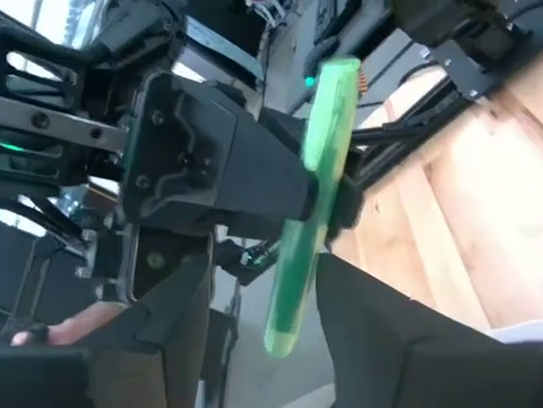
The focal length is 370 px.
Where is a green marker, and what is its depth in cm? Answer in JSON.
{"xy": [326, 145], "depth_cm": 9.7}
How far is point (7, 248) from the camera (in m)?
2.024
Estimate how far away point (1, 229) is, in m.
2.068
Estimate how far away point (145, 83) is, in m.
0.132
